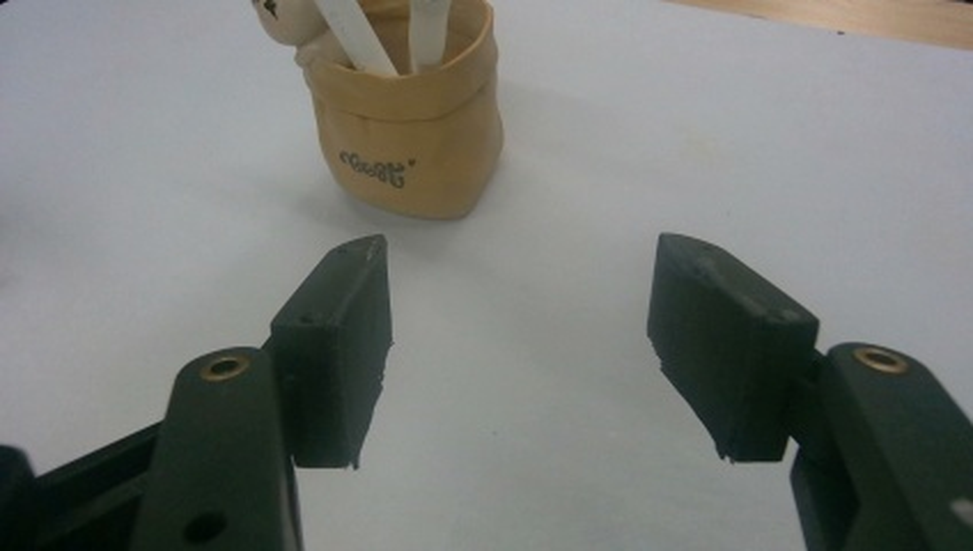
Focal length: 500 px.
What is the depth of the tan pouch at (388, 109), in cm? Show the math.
Physical span ~ 7.4 cm
Edge pixels: (315, 109), (496, 109)
Span in the image = 496 - 315 = 181 px
Distance = focal length * physical span / span in the image = 500 * 7.4 / 181 = 20.4 cm
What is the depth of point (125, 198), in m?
0.262
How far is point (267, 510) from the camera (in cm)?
4.8
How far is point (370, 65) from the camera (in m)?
0.179
